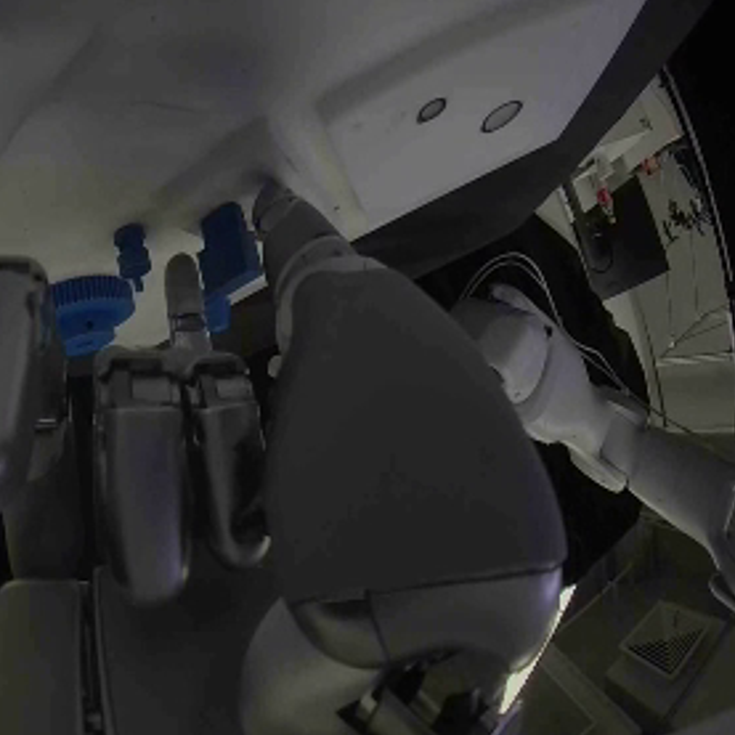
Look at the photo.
Operator: Point (6, 221) vs point (436, 139): is the first one nearer the camera? Answer yes or no.
Robot: Yes
Operator: Say whether point (375, 94) is located less than 0.2 meters from the camera that shot this. Answer yes or no.
Robot: Yes
Operator: Would you say point (234, 274) or point (375, 245) is farther from the camera?
Robot: Point (375, 245) is farther.
Operator: In this image, which is closer: point (139, 9) or point (110, 274)?
Robot: Going with point (139, 9).
